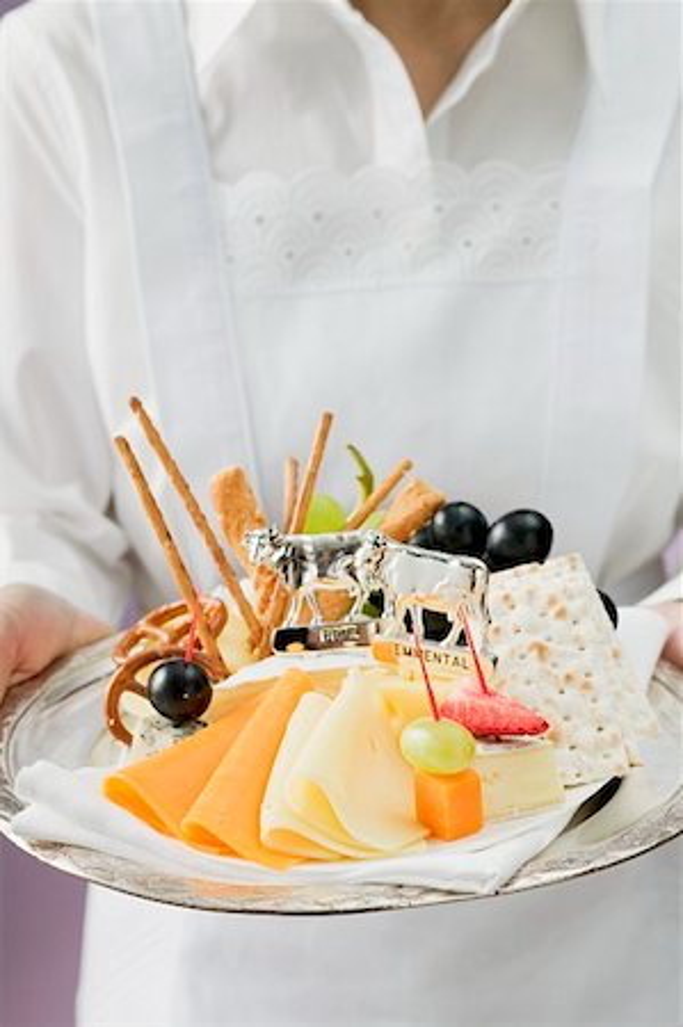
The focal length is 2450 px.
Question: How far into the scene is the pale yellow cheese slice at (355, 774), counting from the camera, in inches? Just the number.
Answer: 31.5

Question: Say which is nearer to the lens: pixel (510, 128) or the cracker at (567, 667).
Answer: cracker at (567, 667)

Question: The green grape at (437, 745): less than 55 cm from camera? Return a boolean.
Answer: False

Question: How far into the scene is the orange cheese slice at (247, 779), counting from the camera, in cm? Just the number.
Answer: 80.6

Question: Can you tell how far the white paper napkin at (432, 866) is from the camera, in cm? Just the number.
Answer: 75.0

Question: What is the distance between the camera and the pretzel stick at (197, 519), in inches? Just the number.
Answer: 35.9

